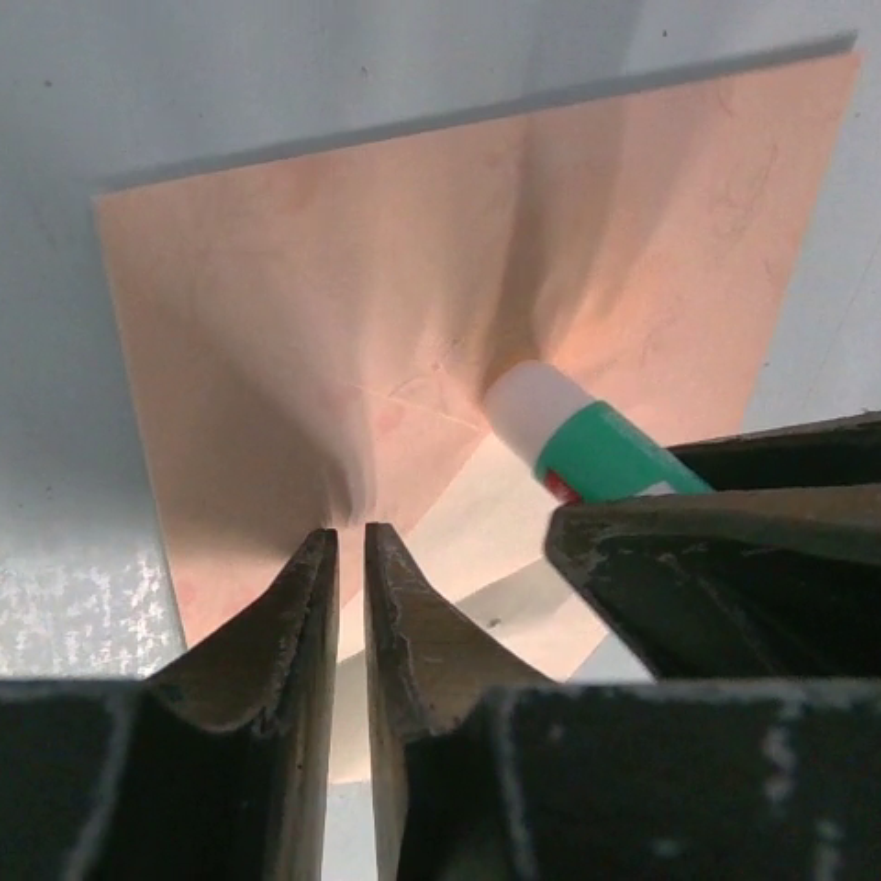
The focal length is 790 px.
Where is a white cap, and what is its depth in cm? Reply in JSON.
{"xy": [533, 399], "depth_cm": 14.7}
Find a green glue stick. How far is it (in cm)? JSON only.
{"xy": [597, 459], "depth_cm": 13.4}
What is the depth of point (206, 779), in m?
0.047
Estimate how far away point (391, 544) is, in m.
0.130
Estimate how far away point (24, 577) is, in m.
0.119
